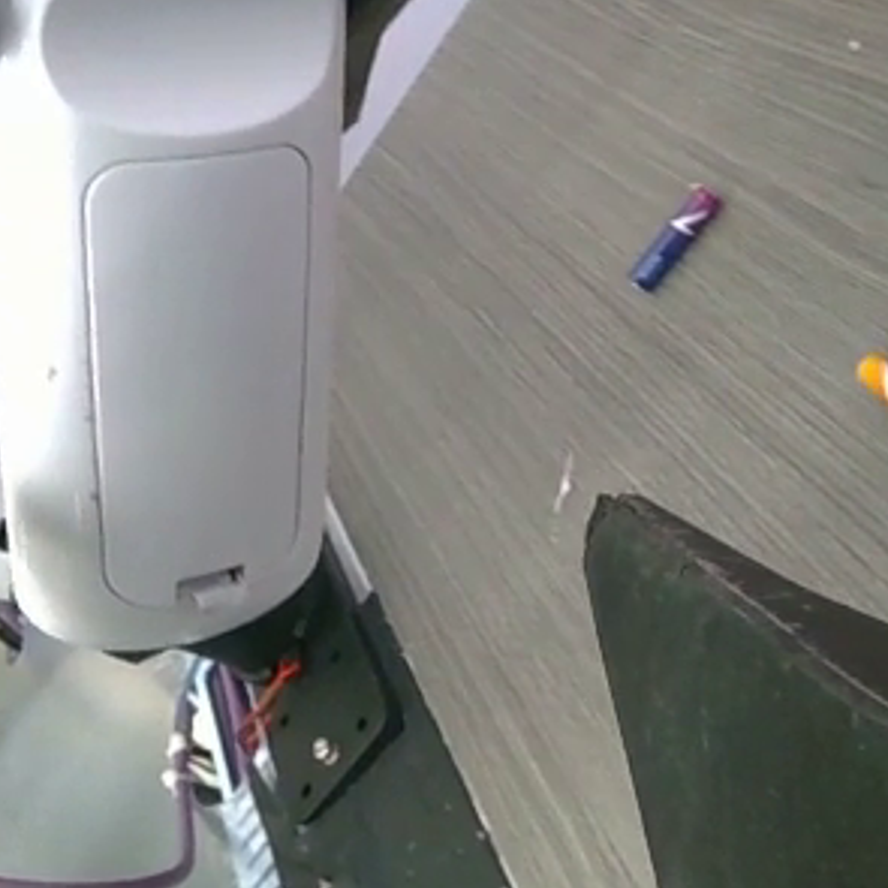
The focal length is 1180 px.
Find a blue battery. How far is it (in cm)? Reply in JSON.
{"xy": [702, 206], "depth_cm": 43.3}
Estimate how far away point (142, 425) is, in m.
0.142
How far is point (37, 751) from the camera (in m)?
0.743
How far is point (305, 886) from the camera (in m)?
0.469
